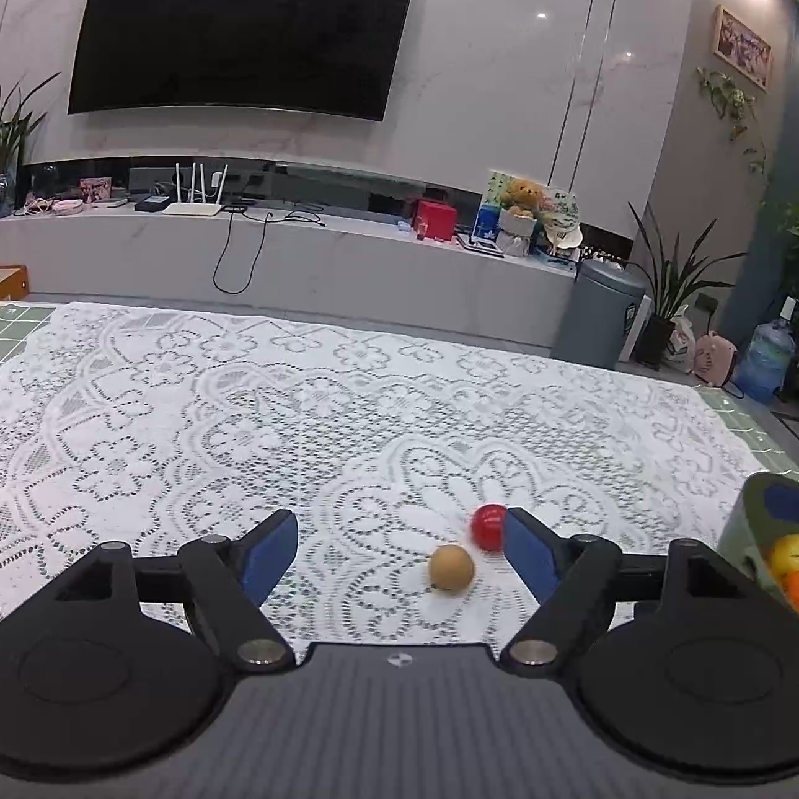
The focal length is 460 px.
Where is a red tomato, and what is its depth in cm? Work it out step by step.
Position in the image: (488, 520)
Endpoints: (484, 550), (489, 504)
Apparent span = √((489 − 484)² + (550 − 504)²) = 46 px
Real span ≈ 3.0 cm
Distance from the camera = focal length × real span ÷ apparent span = 460 × 3.0 ÷ 46 = 30.0 cm
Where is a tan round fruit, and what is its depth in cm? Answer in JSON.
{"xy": [450, 565], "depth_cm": 24.8}
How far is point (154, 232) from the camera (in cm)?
130.9
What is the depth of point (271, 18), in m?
1.089
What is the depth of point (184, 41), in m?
1.078
